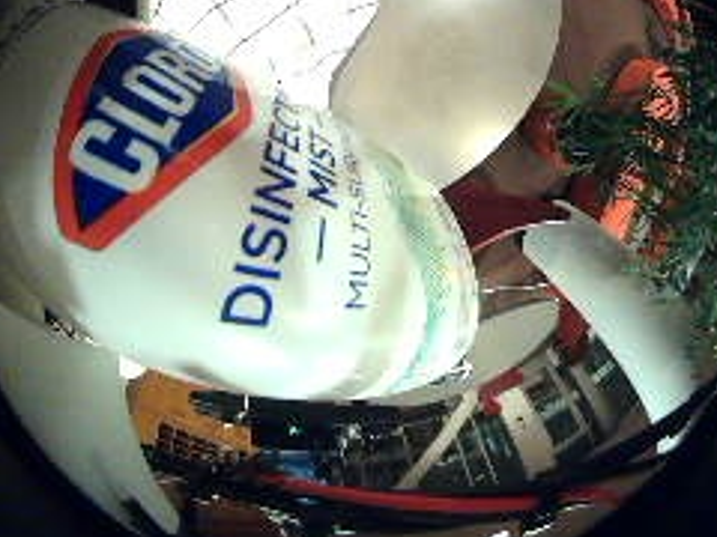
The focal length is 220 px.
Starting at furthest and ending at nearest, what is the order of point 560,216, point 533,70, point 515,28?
point 560,216 → point 533,70 → point 515,28

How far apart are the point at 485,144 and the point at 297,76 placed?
29.1 cm

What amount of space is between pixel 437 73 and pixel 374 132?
0.120m

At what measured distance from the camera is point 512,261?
6.613 feet

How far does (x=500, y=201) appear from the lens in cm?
50.1

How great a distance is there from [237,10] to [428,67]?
0.822 feet

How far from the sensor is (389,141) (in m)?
0.267

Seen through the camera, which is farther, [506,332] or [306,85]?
[506,332]

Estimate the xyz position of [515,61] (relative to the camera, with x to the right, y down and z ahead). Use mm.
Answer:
(243, -283, 190)

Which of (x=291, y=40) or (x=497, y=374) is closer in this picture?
(x=291, y=40)

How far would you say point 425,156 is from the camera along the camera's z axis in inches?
11.30

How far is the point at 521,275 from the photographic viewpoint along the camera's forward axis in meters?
2.186

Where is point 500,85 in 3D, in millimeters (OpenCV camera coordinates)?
(215, -249, 217)

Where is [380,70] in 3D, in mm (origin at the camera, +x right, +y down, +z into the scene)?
(28, -232, 198)

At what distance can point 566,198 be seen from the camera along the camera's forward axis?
1.377m

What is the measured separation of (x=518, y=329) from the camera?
0.771 meters

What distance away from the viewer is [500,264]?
200.3 cm

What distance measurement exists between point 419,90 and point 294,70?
0.538 feet

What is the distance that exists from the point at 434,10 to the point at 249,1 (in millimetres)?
233

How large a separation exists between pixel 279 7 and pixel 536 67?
0.392m

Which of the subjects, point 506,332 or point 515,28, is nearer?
point 515,28

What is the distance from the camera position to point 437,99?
0.761 ft

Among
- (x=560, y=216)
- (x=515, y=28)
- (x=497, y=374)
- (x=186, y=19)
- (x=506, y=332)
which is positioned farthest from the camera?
(x=497, y=374)
